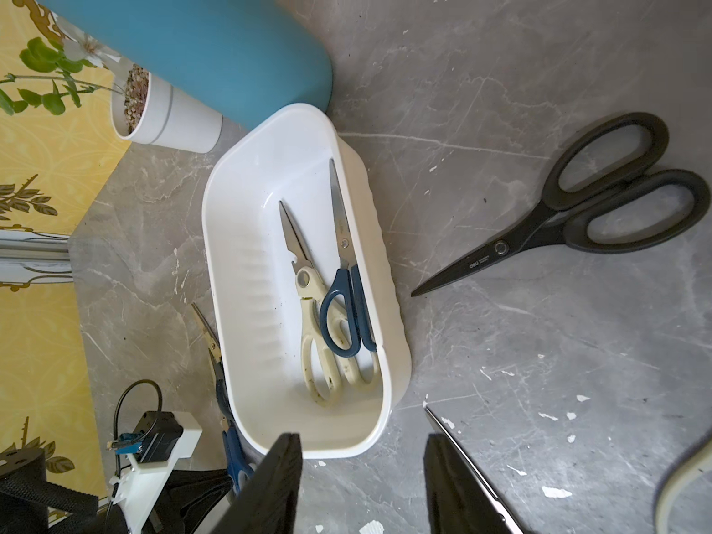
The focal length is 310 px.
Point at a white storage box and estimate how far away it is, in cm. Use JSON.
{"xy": [276, 166], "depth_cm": 29.6}
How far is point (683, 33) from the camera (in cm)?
17.2
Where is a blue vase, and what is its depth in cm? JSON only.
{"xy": [233, 50], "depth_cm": 21.0}
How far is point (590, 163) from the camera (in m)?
0.193
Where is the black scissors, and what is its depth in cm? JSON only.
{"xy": [625, 183], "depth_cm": 18.1}
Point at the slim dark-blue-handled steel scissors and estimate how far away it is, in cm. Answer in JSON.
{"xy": [348, 283], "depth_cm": 25.9}
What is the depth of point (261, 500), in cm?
6.8
